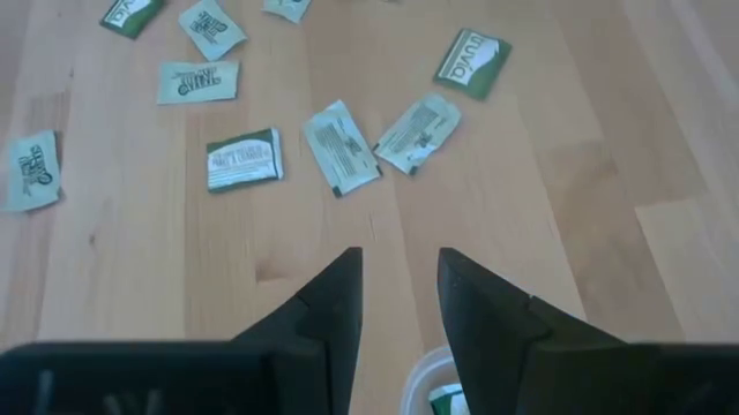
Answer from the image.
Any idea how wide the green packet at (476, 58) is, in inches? Somewhere near 1.6in.
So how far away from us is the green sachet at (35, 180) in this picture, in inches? Roughly 10.5in from the viewpoint.
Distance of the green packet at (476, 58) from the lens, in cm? Roughly 26.8cm.
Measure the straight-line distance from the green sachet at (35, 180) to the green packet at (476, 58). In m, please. About 0.330m, straight-line.
